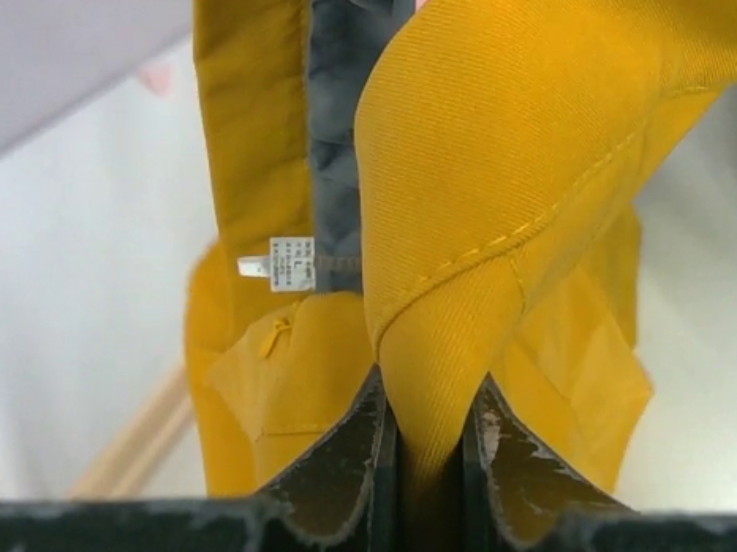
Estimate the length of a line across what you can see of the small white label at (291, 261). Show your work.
Physical size: about 1.8 cm
Opposite edges: (291, 238), (291, 291)
Size in pixels = 291 - 238 = 53 px
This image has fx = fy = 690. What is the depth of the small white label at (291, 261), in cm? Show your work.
Distance = focal length * physical size / size in pixels = 690 * 1.8 / 53 = 23.4 cm
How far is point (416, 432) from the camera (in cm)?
9.9
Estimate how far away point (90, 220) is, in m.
0.529
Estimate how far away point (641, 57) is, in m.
0.113
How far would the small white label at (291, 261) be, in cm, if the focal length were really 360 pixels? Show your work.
Distance = focal length * physical size / size in pixels = 360 * 1.8 / 53 = 12.2 cm
